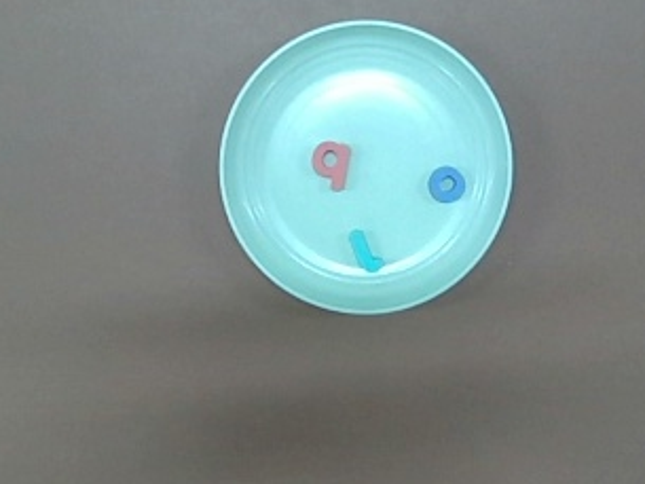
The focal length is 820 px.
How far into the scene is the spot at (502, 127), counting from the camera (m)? About 0.542 metres.
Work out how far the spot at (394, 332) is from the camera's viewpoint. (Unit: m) About 0.595 metres.
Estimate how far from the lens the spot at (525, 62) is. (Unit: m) About 0.564 metres.
